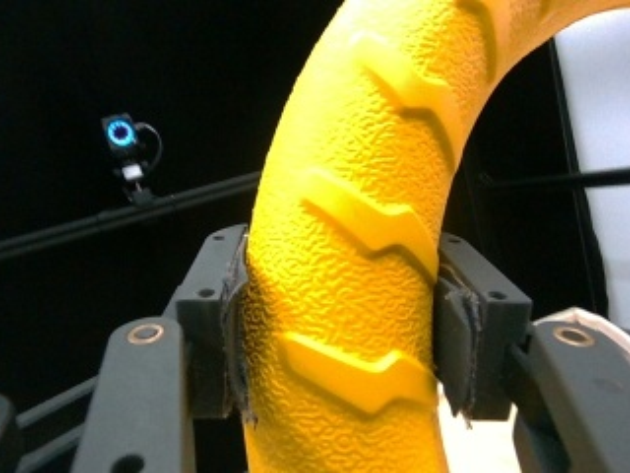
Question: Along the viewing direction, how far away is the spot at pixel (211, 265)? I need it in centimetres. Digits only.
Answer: 8.6

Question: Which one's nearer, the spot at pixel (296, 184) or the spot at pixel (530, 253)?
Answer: spot at pixel (296, 184)

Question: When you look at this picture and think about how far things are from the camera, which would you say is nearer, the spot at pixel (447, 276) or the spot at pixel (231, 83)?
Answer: spot at pixel (447, 276)

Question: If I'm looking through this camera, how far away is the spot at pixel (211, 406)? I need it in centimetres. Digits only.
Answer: 8.0

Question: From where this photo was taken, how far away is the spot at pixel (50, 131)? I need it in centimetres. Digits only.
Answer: 99.4

